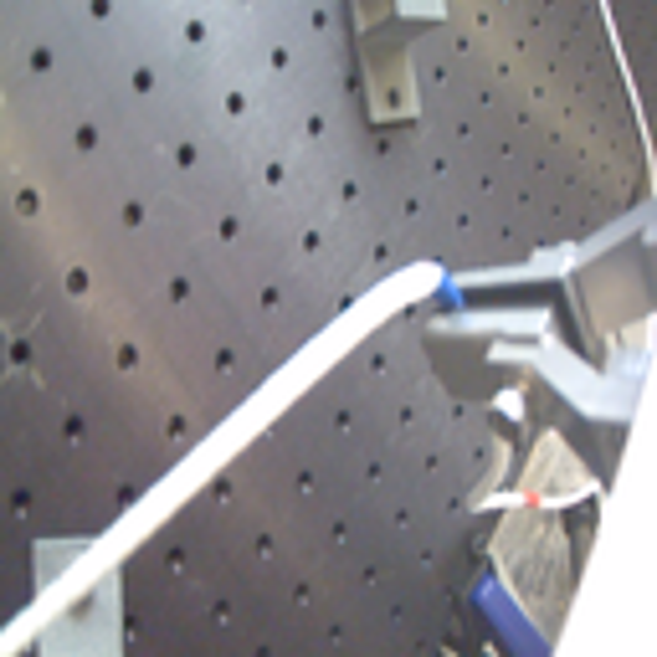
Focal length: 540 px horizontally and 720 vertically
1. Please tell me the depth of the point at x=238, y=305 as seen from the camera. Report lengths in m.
Somewhere near 0.187 m.
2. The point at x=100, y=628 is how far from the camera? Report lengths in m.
Around 0.154 m.
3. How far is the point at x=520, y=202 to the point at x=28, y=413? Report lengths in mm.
It's about 253 mm.
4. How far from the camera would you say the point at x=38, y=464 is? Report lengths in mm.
The point at x=38, y=464 sits about 147 mm away.
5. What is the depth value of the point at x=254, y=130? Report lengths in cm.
About 18.8 cm from the camera.
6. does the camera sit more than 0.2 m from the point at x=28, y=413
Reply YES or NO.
NO.
